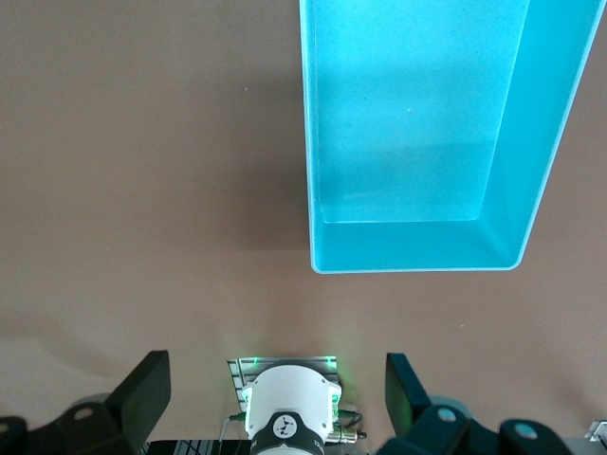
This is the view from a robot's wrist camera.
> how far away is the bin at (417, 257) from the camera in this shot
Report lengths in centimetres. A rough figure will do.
The camera is separated from the bin at (417, 257) by 44 centimetres.
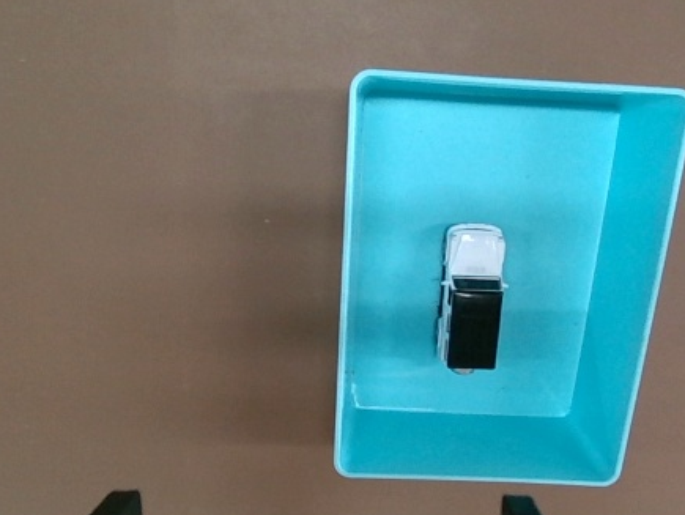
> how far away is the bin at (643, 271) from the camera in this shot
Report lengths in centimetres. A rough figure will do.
The camera is separated from the bin at (643, 271) by 46 centimetres.
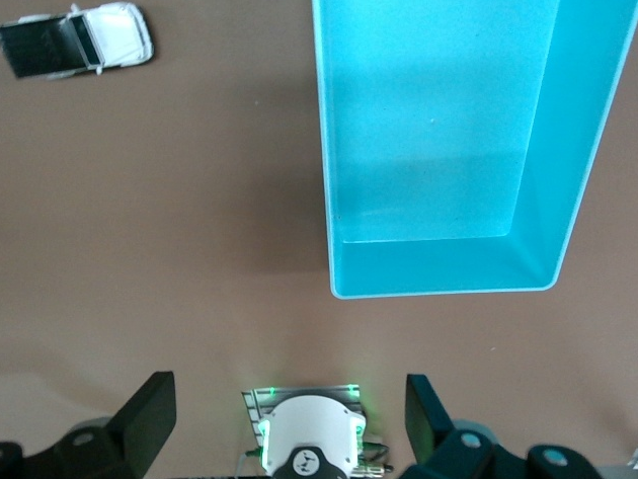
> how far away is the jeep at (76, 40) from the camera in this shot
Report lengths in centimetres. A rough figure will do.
The camera is separated from the jeep at (76, 40) by 36 centimetres.
